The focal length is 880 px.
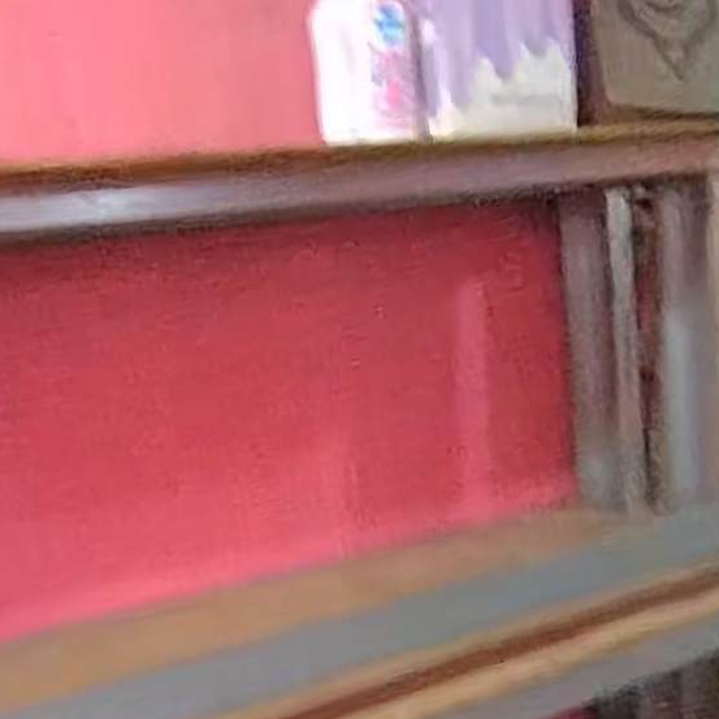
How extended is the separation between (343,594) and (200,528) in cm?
16.3

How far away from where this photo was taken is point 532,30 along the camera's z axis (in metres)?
0.629

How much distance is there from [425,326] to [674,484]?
0.292 meters

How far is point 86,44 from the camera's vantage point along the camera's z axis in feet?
2.478

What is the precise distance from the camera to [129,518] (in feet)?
2.837

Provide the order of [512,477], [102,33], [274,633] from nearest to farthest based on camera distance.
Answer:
[102,33]
[274,633]
[512,477]

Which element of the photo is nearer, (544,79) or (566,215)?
(544,79)

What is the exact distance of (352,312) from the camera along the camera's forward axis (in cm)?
90.2

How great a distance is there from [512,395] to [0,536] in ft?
1.739

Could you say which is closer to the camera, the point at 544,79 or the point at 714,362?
the point at 544,79

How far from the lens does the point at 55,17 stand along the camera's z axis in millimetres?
739

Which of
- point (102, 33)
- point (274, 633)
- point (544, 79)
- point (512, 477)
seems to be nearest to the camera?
point (544, 79)

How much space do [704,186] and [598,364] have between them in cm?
22.3

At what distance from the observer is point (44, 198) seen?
0.774m

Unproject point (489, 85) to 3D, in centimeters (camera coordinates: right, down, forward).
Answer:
(8.7, -18.4, 61.3)

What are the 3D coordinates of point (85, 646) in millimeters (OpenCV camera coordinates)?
(-260, 273, 806)

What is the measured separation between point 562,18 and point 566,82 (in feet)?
0.140

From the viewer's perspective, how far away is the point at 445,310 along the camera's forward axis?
0.909 metres

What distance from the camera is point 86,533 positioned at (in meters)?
0.851

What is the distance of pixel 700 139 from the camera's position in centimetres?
75.3

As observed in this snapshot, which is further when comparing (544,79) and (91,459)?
(91,459)

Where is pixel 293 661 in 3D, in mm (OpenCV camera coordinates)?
(-66, 298, 845)

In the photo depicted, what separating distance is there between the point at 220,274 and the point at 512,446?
35.3 centimetres
